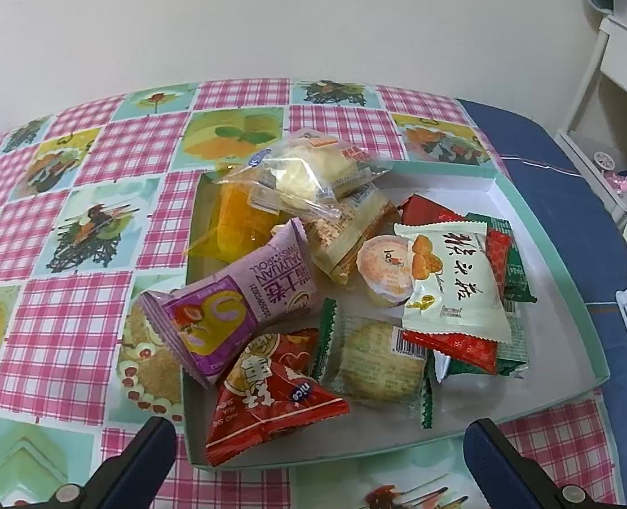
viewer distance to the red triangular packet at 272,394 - 0.157 meters
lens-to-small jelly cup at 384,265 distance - 0.216 meters
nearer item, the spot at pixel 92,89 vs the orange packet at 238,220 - the orange packet at 238,220
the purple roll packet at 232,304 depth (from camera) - 0.176 meters
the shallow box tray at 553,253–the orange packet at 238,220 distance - 0.264 meters
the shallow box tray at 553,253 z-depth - 0.256 meters
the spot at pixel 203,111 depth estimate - 0.405 meters
